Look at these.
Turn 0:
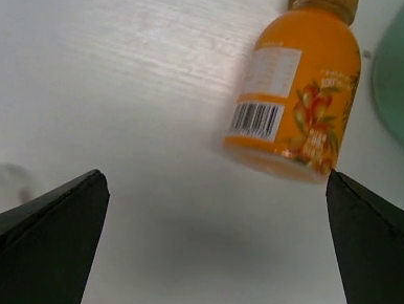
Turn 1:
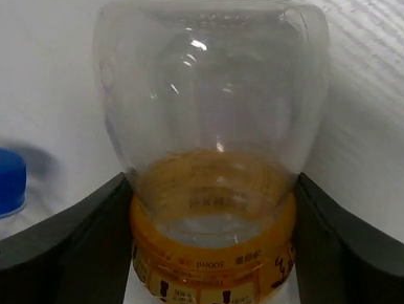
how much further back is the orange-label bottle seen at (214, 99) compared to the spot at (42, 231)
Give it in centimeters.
about 6.1 centimeters
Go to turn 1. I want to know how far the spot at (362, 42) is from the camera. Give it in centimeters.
about 14.0 centimeters
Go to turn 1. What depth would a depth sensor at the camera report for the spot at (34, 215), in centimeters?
about 19.5 centimeters
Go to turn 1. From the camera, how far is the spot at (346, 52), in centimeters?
about 14.3 centimeters
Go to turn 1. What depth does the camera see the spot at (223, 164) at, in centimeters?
about 12.9 centimeters
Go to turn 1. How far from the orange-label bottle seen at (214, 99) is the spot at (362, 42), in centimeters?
about 5.8 centimeters
